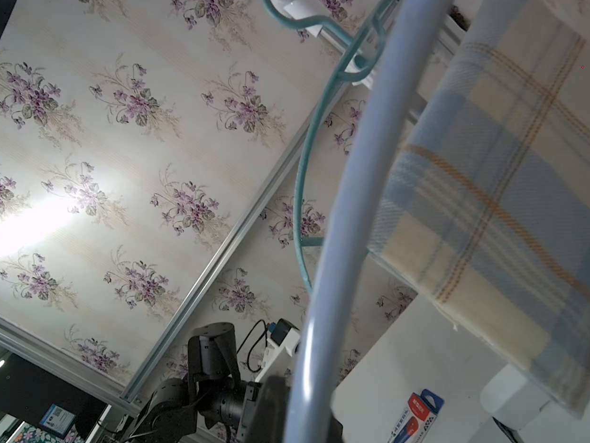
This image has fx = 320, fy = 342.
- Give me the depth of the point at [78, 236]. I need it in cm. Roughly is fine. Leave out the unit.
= 68
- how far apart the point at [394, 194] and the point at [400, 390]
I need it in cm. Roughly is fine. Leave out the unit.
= 47
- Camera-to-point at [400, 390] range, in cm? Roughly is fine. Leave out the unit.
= 59
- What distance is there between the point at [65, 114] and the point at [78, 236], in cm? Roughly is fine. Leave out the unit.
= 24
